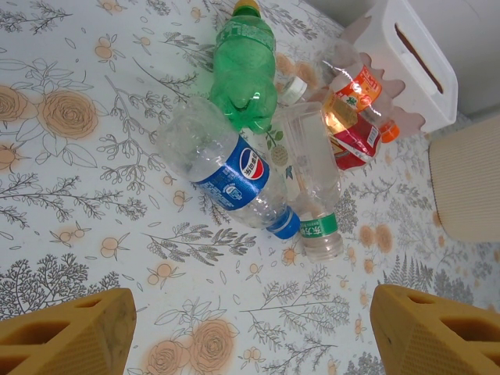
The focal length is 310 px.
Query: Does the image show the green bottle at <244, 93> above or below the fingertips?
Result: Above
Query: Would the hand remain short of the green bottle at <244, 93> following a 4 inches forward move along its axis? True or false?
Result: True
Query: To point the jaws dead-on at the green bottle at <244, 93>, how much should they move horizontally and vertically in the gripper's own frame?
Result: Left by 0.2 inches, up by 1.3 inches
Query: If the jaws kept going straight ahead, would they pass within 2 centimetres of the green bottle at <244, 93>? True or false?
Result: False
